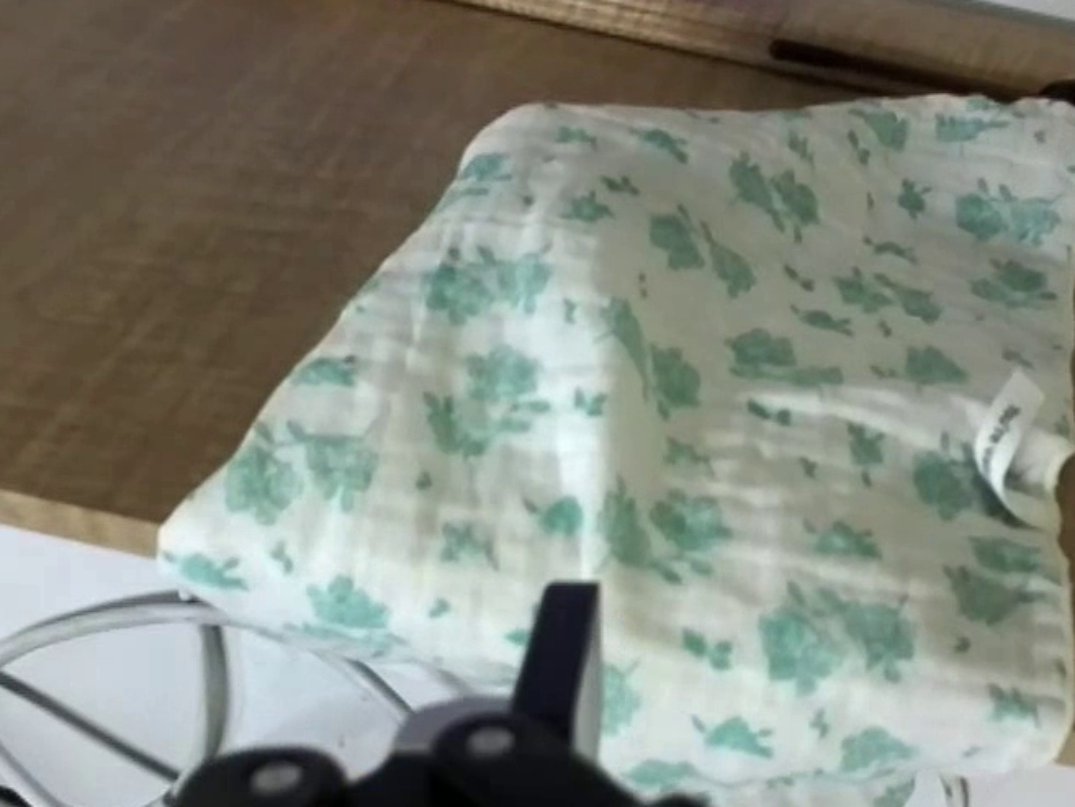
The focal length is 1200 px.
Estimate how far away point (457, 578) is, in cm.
20.2
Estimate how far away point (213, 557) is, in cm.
20.7
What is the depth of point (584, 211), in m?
0.244
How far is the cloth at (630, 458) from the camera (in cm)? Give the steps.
Physical span ≈ 15.4 cm
Edge pixels: (249, 433), (1051, 486)
Apparent span = √((1051 − 249)² + (486 − 433)²) = 804 px
Depth = focal length × physical span ÷ apparent span = 1200 × 15.4 ÷ 804 = 23.0 cm
